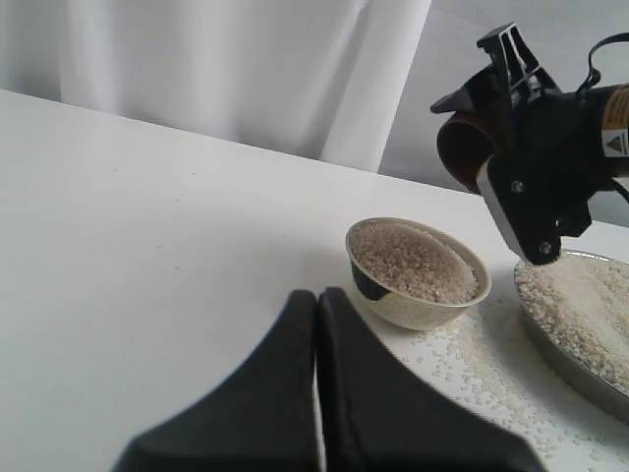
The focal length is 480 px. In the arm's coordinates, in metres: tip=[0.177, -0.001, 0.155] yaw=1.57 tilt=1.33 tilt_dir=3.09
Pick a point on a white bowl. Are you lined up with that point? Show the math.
White bowl: pixel (403, 310)
Where the gripper would land if lowered straight down: below the image
Offset right in the image ≈ 0.106 m
Offset up in the image ≈ 0.186 m
Image right, in the arm's axes = (cos(yaw), sin(yaw)) = (cos(1.57), sin(1.57)) = (0.001, 1.000)
Image up, in the arm's axes = (-sin(yaw), cos(yaw)) = (-1.000, 0.001)
Move = offset right × image right + offset up × image up = 0.106 × (0.001, 1.000) + 0.186 × (-1.000, 0.001) = (-0.186, 0.106) m
New position = tip + move = (0.177, -0.001) + (-0.186, 0.106) = (-0.009, 0.105) m
Length of the move = √((-0.186)² + 0.106²) = 0.214 m
Lined up (within 0.02 m)? 0.214 ≥ 0.02, so no
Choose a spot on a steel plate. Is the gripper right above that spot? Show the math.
Steel plate: pixel (552, 346)
Where the gripper would land if lowered straight down: below the image
Offset right in the image ≈ 0.230 m
Offset up in the image ≈ 0.179 m
Image right, in the arm's axes = (cos(yaw), sin(yaw)) = (cos(1.57), sin(1.57)) = (0.001, 1.000)
Image up, in the arm's axes = (-sin(yaw), cos(yaw)) = (-1.000, 0.001)
Move = offset right × image right + offset up × image up = 0.230 × (0.001, 1.000) + 0.179 × (-1.000, 0.001) = (-0.179, 0.230) m
New position = tip + move = (0.177, -0.001) + (-0.179, 0.230) = (-0.002, 0.229) m
Length of the move = √((-0.179)² + 0.230²) = 0.291 m
Lined up (within 0.02 m)? 0.291 ≥ 0.02, so no
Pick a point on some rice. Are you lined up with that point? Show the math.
Rice: pixel (413, 264)
Where the gripper would land if lowered straight down: below the image
Offset right in the image ≈ 0.128 m
Offset up in the image ≈ 0.251 m
Image right, in the arm's axes = (cos(yaw), sin(yaw)) = (cos(1.57), sin(1.57)) = (0.001, 1.000)
Image up, in the arm's axes = (-sin(yaw), cos(yaw)) = (-1.000, 0.001)
Move = offset right × image right + offset up × image up = 0.128 × (0.001, 1.000) + 0.251 × (-1.000, 0.001) = (-0.251, 0.128) m
New position = tip + move = (0.177, -0.001) + (-0.251, 0.128) = (-0.074, 0.127) m
Length of the move = √((-0.251)² + 0.128²) = 0.282 m
Lined up (within 0.02 m)? 0.282 ≥ 0.02, so no
